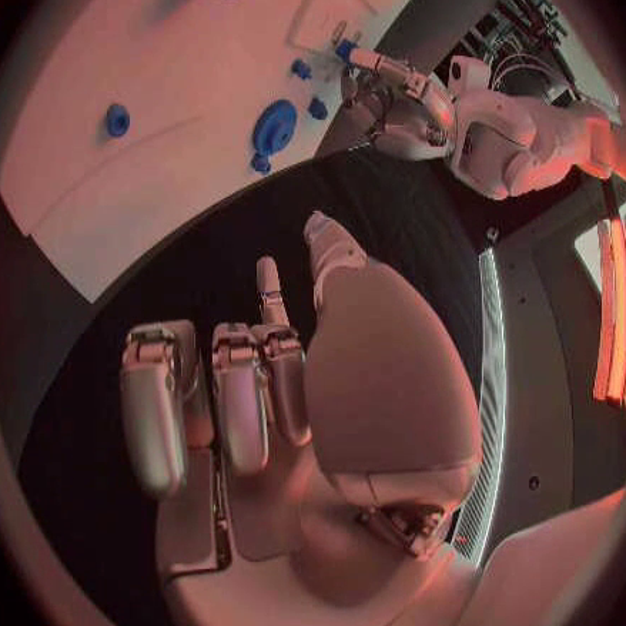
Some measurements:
Determine whether the spot at pixel [457, 241] or the spot at pixel [479, 371] is closer to the camera.
A. the spot at pixel [479, 371] B. the spot at pixel [457, 241]
-> A. the spot at pixel [479, 371]
Can you see whether the spot at pixel [203, 113] or the spot at pixel [183, 208] is farther from the camera?
A. the spot at pixel [183, 208] B. the spot at pixel [203, 113]
-> A. the spot at pixel [183, 208]
Which is at less depth: the spot at pixel [431, 235] or the spot at pixel [297, 140]?
A. the spot at pixel [297, 140] B. the spot at pixel [431, 235]
-> A. the spot at pixel [297, 140]
